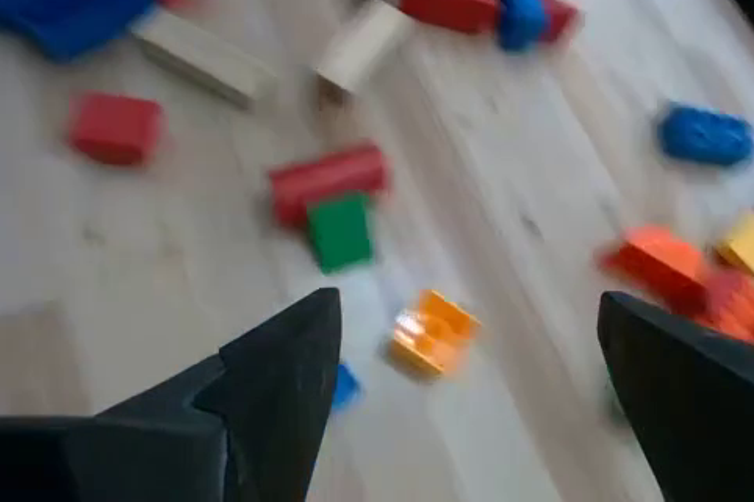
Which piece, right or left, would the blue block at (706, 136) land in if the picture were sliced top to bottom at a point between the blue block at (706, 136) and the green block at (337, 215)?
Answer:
right
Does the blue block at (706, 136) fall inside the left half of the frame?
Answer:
no
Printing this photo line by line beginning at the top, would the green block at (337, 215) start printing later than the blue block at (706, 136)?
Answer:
yes
